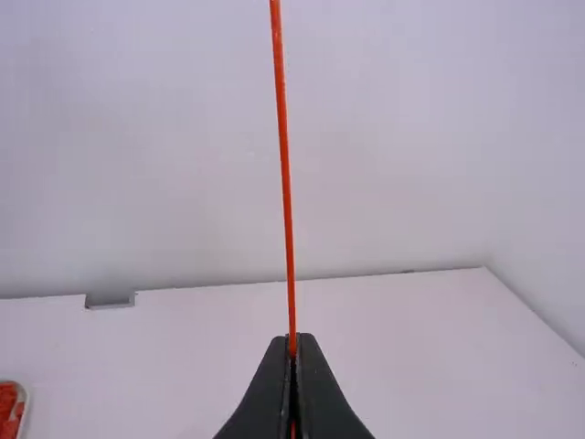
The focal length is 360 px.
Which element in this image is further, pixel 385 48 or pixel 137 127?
pixel 385 48

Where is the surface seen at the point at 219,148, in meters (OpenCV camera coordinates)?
(-0.100, -0.102, 0.487)

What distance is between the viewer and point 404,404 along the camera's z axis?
49.2 cm

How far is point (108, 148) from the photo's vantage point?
0.44 m

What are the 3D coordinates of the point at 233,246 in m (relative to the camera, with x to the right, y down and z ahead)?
(-0.099, 0.037, 0.588)

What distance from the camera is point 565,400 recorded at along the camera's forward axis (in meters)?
0.57

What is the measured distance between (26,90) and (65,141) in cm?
6.2

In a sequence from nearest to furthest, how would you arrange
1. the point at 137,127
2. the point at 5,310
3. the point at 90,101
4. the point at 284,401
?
the point at 284,401, the point at 90,101, the point at 137,127, the point at 5,310

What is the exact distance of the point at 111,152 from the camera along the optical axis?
0.44 metres

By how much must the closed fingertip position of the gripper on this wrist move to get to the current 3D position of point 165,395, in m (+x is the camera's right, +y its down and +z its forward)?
(-0.154, 0.171, 0.332)

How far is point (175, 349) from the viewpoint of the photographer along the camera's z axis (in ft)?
1.58

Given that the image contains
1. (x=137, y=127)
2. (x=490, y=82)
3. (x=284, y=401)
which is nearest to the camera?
(x=284, y=401)

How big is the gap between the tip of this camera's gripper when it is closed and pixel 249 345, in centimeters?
44.8

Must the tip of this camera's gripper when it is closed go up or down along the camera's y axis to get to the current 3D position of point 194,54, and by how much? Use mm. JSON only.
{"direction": "up", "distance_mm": 231}

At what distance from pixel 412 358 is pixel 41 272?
568mm

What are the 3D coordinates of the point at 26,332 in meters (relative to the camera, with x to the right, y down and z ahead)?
(-0.339, 0.138, 0.451)

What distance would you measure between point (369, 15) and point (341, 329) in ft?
1.50

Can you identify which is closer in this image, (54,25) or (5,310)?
(54,25)

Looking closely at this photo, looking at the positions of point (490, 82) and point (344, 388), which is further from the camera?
point (490, 82)

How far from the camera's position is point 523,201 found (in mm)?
776

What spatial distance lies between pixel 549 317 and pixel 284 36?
0.74 metres

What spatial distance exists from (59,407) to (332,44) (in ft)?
1.75

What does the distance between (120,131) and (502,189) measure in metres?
0.71

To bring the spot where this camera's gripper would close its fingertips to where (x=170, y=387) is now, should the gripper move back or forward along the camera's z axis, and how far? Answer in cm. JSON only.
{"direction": "forward", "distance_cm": 34.1}

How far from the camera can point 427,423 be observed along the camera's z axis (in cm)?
47.6

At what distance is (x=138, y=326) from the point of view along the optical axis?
0.50m

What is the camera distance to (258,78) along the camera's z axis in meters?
0.45
